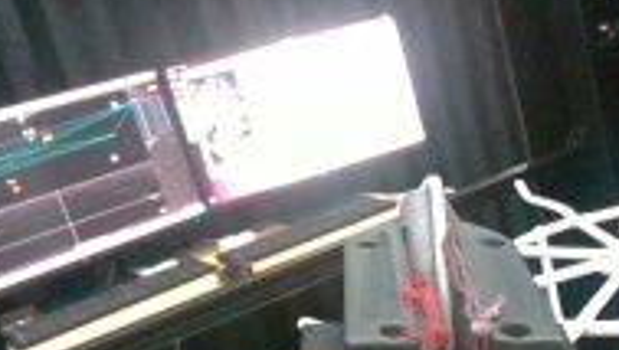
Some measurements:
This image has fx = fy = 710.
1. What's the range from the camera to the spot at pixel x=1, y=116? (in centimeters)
154
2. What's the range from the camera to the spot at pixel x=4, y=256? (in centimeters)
152
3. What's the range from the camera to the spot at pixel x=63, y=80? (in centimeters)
204
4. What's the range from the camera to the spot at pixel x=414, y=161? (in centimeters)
255
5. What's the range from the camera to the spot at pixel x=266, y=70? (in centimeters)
182
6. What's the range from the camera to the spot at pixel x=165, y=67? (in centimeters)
172
